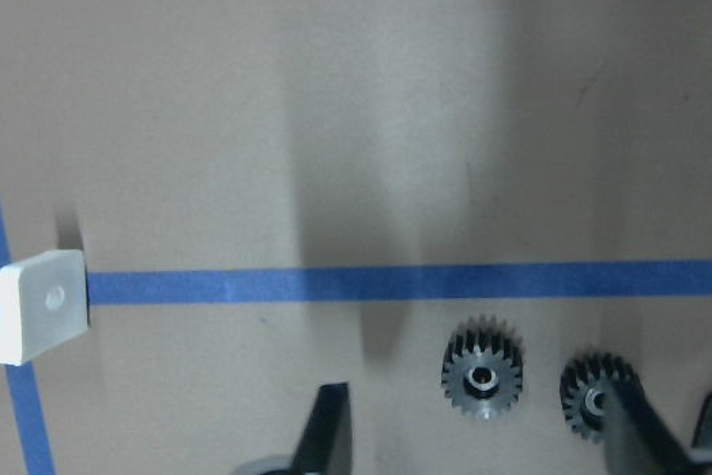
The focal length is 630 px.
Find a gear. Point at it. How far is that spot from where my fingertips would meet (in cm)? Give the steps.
Where the fingertips would meet: pixel (476, 412), depth ≈ 16.0 cm
Gear: pixel (584, 374), depth ≈ 16.9 cm
Ahead = object depth − fingertip depth = 16.9 − 16.0 = 0.9 cm
Right of the fingertips ≈ 3.0 cm
Down from the fingertips ≈ -0.7 cm
Straight-line distance = √(ahead² + right² + down²) = √(0.9² + 3.0² + (-0.7)²) = 3.2 cm
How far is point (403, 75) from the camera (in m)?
0.163
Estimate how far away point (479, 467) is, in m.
0.184
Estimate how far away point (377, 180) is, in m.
0.169
